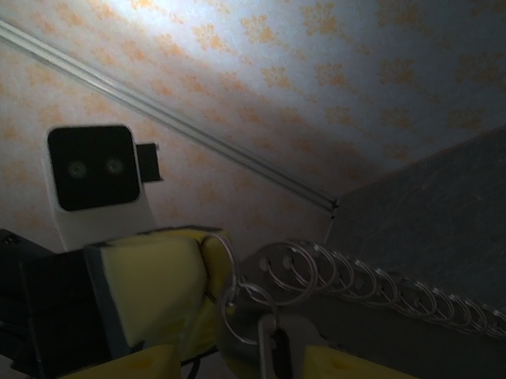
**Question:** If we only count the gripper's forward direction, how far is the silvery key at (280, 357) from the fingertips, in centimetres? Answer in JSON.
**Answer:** {"answer_cm": 1}

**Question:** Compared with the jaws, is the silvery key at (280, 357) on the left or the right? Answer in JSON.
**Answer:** {"answer": "right"}

